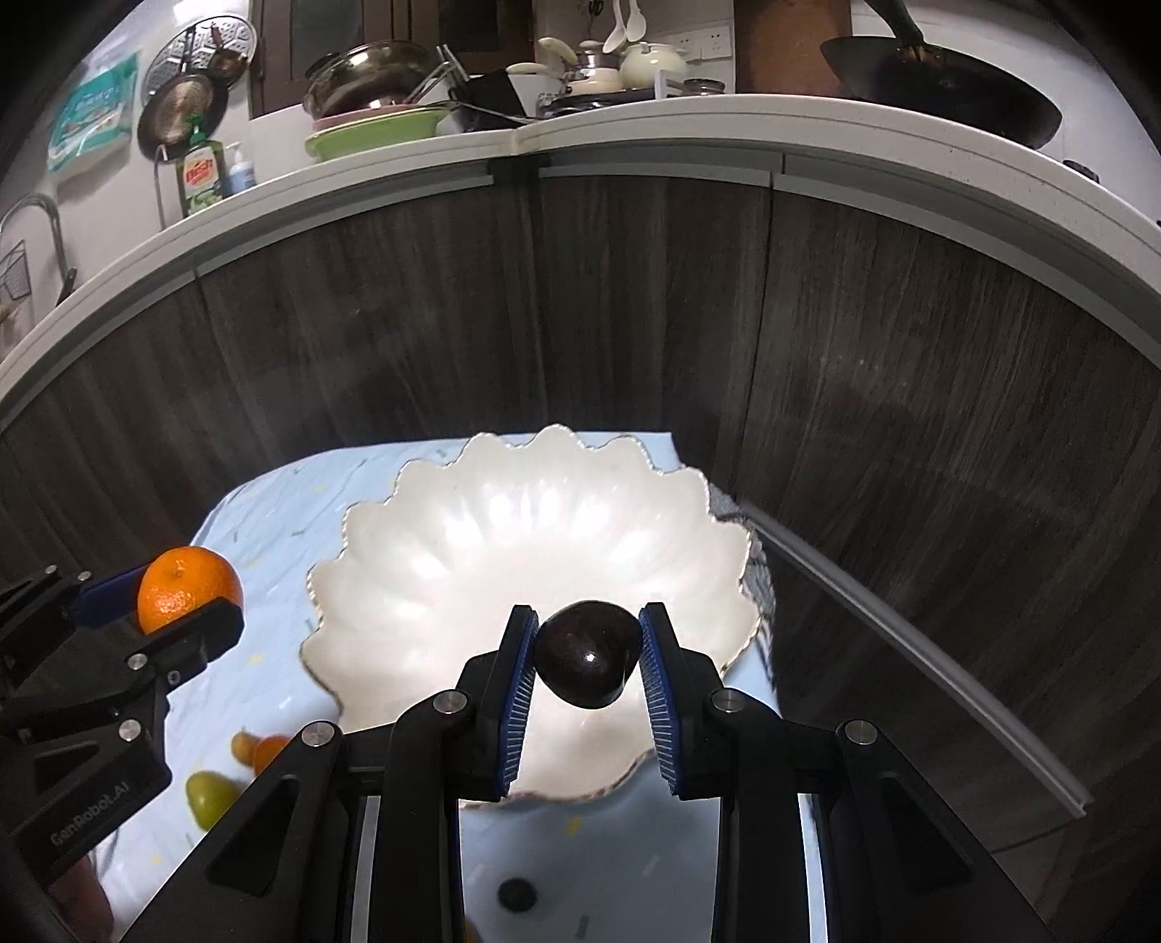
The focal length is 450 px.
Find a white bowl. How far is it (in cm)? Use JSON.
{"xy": [464, 572], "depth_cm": 33.7}
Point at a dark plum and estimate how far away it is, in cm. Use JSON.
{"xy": [588, 651], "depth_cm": 10.1}
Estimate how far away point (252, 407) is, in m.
0.446
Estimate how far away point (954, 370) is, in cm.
21.2
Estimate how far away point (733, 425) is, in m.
0.420
